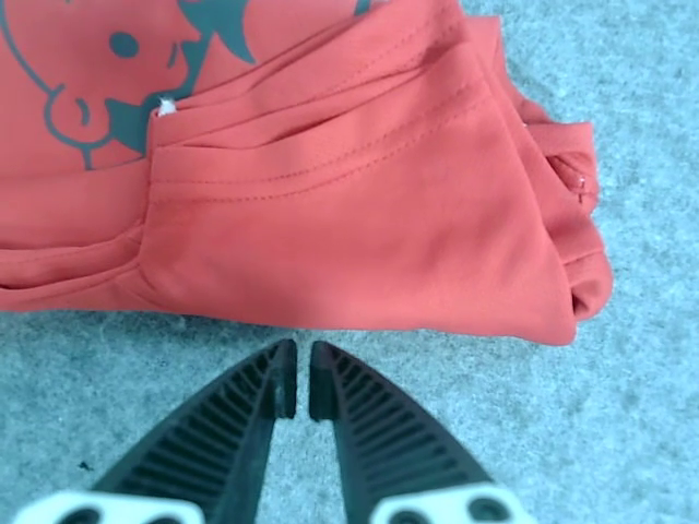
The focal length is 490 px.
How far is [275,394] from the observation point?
113 mm

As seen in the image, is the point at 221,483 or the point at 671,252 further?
the point at 671,252

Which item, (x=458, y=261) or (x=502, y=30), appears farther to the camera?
(x=502, y=30)

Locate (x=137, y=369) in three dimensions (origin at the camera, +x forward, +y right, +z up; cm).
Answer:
(17.3, -7.2, -3.9)

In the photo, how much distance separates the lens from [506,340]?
16.4cm

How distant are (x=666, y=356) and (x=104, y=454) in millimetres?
189

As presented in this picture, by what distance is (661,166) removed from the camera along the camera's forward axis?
0.561 ft

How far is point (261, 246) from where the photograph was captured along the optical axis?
140 mm

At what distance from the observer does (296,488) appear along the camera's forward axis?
0.161 metres

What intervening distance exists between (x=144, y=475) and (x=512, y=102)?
0.156 m

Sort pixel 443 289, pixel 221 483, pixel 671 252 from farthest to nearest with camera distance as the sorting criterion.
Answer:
1. pixel 671 252
2. pixel 443 289
3. pixel 221 483

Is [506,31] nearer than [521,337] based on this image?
No

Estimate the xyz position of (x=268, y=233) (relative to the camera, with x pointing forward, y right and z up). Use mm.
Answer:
(140, -22, 7)

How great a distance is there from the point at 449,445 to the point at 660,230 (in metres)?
0.126

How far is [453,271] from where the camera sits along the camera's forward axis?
5.66 inches

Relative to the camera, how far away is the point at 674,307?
0.537 ft

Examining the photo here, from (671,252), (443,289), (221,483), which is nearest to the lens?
(221,483)

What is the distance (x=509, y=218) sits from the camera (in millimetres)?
144

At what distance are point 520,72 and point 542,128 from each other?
0.093ft

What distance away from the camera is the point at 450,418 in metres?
0.162

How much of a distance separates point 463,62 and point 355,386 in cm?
10.3

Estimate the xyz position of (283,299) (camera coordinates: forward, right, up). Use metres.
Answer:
(0.141, -0.017, -0.012)

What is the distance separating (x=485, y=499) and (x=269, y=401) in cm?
5.1
